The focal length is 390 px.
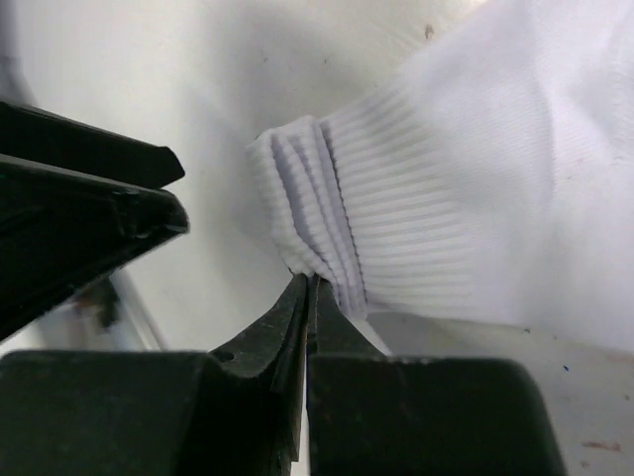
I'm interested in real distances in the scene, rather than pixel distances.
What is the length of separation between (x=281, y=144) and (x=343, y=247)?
0.138 ft

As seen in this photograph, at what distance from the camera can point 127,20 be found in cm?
24.2

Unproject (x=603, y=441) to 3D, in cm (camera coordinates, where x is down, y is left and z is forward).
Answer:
(5.4, -7.3, 10.1)

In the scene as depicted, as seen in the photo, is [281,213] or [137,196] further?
[281,213]

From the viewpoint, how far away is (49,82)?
390 mm

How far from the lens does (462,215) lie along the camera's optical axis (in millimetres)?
112

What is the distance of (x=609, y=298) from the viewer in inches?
3.60

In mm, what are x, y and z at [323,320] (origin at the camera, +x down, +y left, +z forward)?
(21, 0, 98)

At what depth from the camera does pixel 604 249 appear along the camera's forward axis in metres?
0.09

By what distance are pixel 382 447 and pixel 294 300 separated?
84 millimetres

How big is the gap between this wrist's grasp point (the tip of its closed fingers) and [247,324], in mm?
81

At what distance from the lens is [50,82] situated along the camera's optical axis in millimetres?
387

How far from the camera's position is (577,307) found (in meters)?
0.10

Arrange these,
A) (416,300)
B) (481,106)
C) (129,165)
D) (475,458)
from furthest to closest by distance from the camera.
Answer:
(129,165), (416,300), (481,106), (475,458)

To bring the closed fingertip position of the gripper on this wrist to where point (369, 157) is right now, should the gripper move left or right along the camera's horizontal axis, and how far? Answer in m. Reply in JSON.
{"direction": "right", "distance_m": 0.020}

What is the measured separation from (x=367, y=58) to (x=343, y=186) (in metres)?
0.04

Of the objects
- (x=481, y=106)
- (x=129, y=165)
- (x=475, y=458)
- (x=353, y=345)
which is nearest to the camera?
(x=475, y=458)

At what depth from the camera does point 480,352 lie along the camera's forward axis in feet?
0.40

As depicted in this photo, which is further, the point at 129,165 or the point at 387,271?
the point at 129,165

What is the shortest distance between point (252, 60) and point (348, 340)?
0.13m

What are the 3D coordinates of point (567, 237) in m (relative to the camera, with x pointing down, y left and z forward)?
(0.000, -0.060, 0.095)

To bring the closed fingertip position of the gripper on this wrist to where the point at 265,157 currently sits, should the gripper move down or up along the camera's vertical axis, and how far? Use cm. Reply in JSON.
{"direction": "up", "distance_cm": 4.6}

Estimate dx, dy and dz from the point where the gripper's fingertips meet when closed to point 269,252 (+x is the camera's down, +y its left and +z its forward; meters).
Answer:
(-0.011, 0.021, 0.036)

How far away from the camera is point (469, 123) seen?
105 mm

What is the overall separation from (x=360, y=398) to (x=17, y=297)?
0.11 metres

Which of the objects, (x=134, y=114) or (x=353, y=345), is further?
(x=134, y=114)
